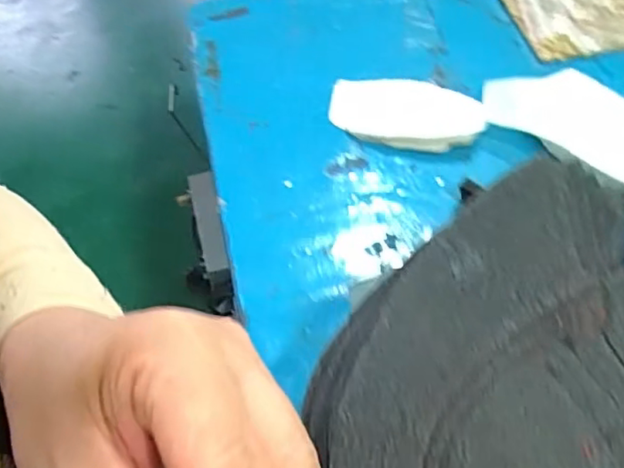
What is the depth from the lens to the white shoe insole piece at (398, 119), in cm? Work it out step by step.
Edge pixels: (329, 101), (486, 127)
Physical size parallel to the image plane ~ 11.0 cm
Size in pixels = sqrt((486 - 329)**2 + (127 - 101)**2) = 159 px
Focal length ~ 600 px
Depth = focal length * physical size / size in pixels = 600 * 11.0 / 159 = 41.5 cm
